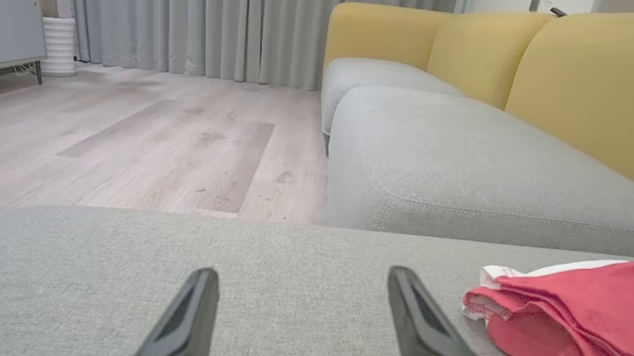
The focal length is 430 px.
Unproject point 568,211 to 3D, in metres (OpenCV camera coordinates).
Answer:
(0.370, 0.049, 0.638)

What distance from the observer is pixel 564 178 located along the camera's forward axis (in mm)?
732

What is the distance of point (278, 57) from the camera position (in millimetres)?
3584

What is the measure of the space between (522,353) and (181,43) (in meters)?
3.692

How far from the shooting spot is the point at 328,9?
348.6 centimetres

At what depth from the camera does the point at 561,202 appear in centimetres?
65.2

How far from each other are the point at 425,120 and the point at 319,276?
2.541 feet

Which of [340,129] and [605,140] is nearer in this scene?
[605,140]

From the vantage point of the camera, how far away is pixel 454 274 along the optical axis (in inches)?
13.28

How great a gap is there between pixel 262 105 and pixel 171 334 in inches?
107.83

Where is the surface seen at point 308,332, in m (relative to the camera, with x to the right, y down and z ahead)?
(-0.005, 0.092, 0.244)

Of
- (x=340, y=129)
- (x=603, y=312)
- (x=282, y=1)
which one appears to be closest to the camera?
(x=603, y=312)

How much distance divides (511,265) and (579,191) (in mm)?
394

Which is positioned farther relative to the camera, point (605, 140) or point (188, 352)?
point (605, 140)

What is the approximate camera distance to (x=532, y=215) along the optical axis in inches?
24.62

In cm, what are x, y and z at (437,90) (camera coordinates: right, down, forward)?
(46.9, -33.8, 176.4)

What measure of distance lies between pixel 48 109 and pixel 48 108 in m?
0.036

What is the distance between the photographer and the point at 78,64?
11.092 feet

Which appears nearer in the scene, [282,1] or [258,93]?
[258,93]

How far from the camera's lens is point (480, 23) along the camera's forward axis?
2005 mm

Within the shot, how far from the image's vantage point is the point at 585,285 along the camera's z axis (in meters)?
0.252

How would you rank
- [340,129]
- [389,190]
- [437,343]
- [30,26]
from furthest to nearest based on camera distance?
[30,26], [340,129], [389,190], [437,343]

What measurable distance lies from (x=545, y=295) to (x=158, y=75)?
3.552 meters
